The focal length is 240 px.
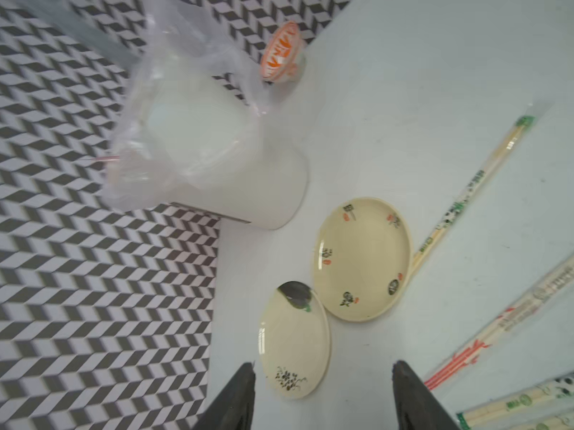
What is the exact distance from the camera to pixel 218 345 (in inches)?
20.02

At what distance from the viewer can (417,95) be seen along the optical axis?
1.024 ft

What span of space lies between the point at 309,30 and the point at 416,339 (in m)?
0.64

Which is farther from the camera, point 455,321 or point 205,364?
point 205,364

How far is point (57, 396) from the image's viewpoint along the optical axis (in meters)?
0.39

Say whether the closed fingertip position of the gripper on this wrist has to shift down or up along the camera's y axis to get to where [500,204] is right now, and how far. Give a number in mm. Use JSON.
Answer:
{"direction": "up", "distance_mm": 67}

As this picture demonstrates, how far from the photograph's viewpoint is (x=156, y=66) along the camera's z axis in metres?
0.26

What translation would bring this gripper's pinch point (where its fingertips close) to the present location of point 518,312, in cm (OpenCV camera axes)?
(18.9, 2.2, 9.2)

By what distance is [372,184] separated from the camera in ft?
1.08

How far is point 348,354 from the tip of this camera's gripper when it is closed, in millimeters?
238

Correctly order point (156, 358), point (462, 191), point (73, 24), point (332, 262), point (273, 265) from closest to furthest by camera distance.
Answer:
1. point (462, 191)
2. point (332, 262)
3. point (273, 265)
4. point (156, 358)
5. point (73, 24)

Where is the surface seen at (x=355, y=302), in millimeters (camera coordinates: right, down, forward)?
(89, 106, 293)

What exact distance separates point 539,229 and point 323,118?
0.34 meters

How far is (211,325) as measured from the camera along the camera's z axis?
1.881 ft

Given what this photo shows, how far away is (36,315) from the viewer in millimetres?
410

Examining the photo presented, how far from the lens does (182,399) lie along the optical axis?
0.49 m

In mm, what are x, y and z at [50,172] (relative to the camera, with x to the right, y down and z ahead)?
(-409, -66, 478)

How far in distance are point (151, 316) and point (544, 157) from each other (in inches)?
25.13

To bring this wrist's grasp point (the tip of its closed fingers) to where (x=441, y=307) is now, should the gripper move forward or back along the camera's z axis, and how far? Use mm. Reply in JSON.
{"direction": "forward", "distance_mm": 136}

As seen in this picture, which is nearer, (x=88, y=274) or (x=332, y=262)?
(x=332, y=262)

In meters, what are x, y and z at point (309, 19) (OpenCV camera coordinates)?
(0.055, -0.410, 0.569)

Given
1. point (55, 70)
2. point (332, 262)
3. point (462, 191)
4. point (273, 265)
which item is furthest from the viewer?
point (55, 70)

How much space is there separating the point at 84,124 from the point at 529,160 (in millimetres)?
713

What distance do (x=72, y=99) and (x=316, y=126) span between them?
1.581 ft

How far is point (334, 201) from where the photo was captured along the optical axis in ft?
1.22

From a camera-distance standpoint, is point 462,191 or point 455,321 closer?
point 455,321

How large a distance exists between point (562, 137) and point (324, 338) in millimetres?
322
